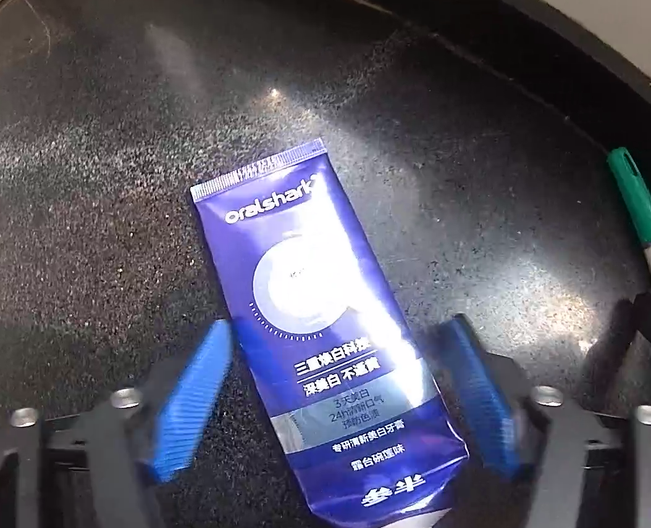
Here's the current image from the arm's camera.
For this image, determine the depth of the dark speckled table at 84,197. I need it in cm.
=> 13.8
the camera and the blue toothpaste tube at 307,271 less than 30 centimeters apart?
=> yes
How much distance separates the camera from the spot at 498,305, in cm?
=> 12.3
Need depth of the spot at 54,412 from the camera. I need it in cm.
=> 11.5
